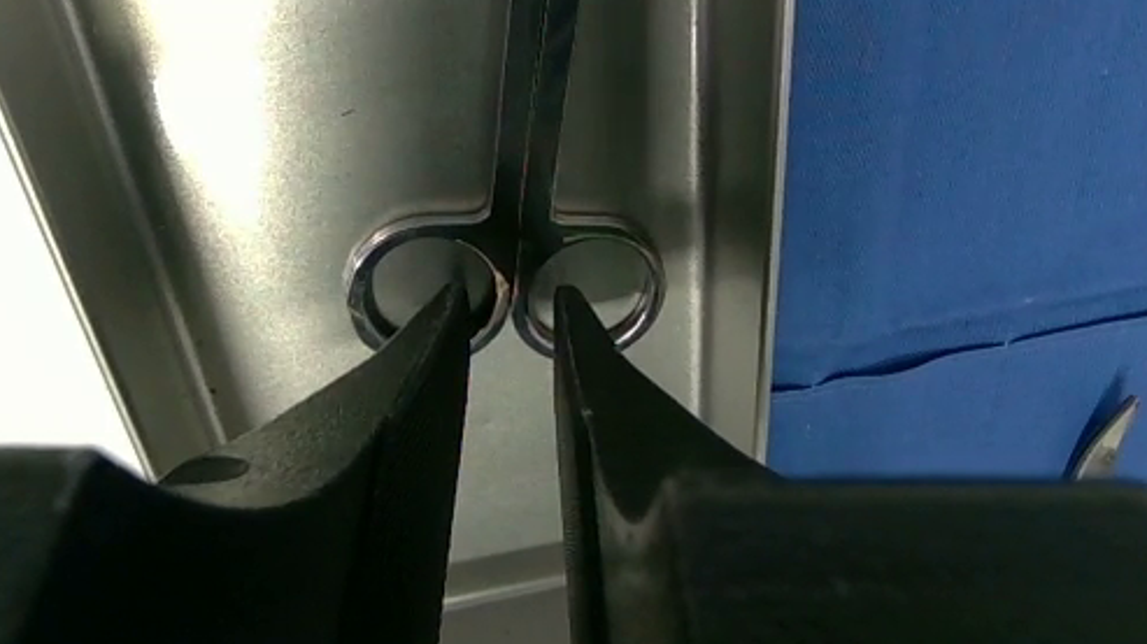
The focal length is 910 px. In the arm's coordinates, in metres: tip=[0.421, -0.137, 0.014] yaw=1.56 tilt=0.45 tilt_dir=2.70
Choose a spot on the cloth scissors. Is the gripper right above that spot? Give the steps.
Cloth scissors: at (517, 231)
Spot straight below the gripper: (504, 295)
Gap right in the image ≈ 0.003 m
Gap up in the image ≈ 0.013 m
Image right, in the arm's axes = (cos(yaw), sin(yaw)) = (cos(1.56), sin(1.56)) = (0.011, 1.000)
Image up, in the arm's axes = (-sin(yaw), cos(yaw)) = (-1.000, 0.011)
Move = gap right * image right + gap up * image up = 0.003 * (0.011, 1.000) + 0.013 * (-1.000, 0.011) = (-0.013, 0.003) m
Target = tip + move = (0.421, -0.137) + (-0.013, 0.003) = (0.408, -0.134) m
Distance to move = sqrt((-0.013)^2 + 0.003^2) = 0.013 m
Lined up (within 0.02 m)? 0.013 < 0.02, so yes
